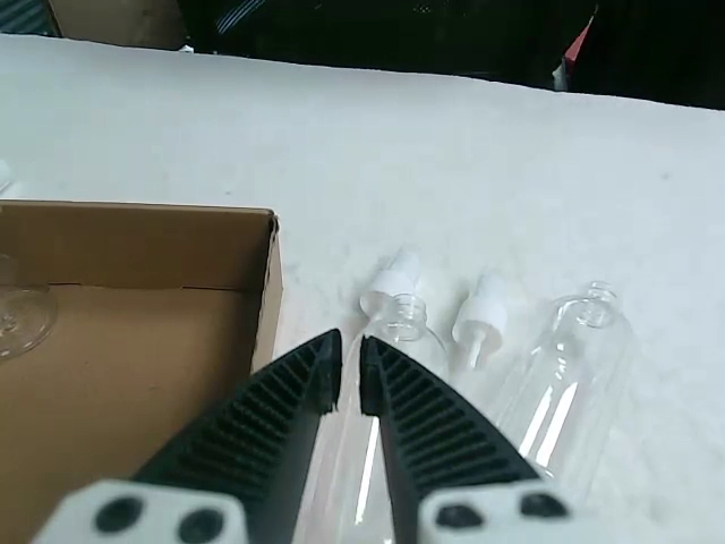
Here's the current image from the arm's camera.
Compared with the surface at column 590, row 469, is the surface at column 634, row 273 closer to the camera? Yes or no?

no

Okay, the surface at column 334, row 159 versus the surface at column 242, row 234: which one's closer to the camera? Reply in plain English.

The surface at column 242, row 234, I think.

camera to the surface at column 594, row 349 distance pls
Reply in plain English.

Approximately 274 millimeters.

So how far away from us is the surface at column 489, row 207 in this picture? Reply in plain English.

It's about 354 millimeters away.

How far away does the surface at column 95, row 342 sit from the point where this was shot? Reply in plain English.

The surface at column 95, row 342 sits about 260 millimeters away.

